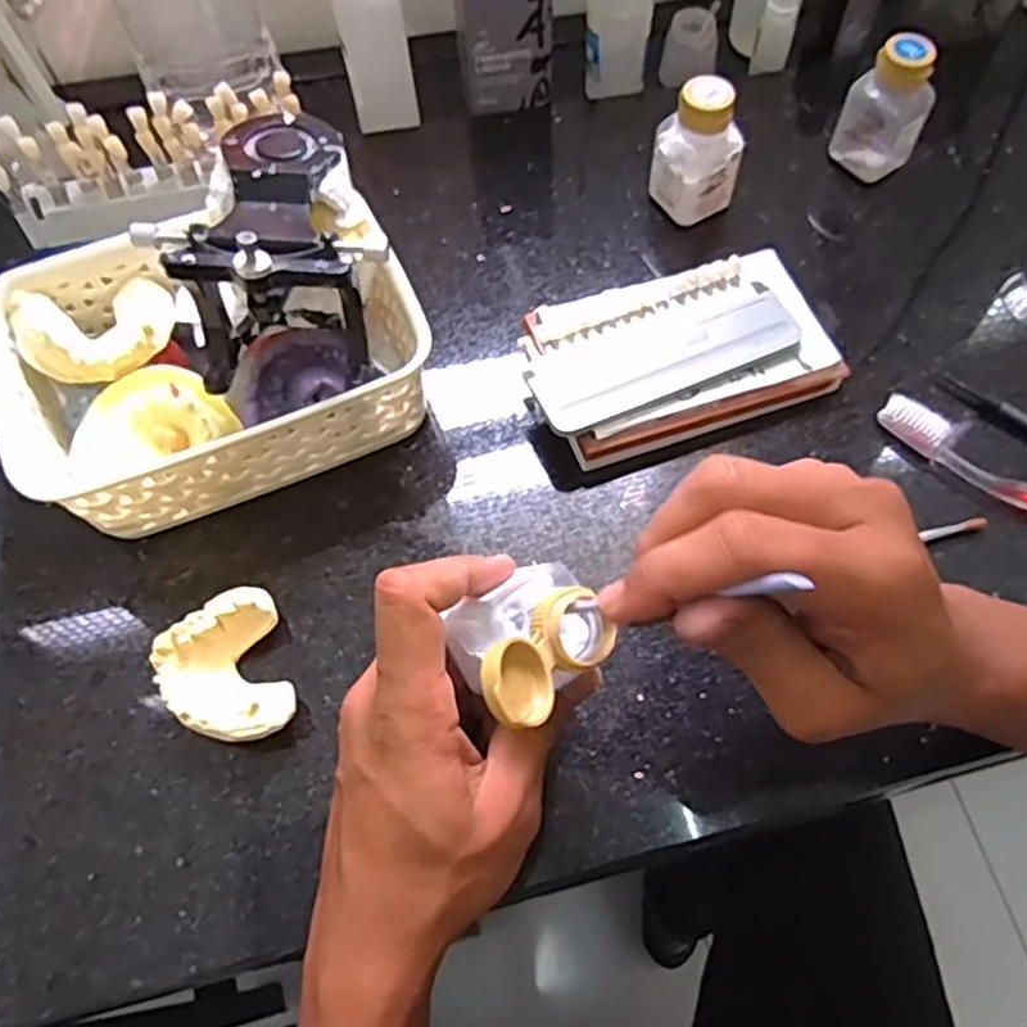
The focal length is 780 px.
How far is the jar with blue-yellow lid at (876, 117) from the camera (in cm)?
48.3
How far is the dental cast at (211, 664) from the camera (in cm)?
35.6
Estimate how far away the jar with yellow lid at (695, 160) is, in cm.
46.3
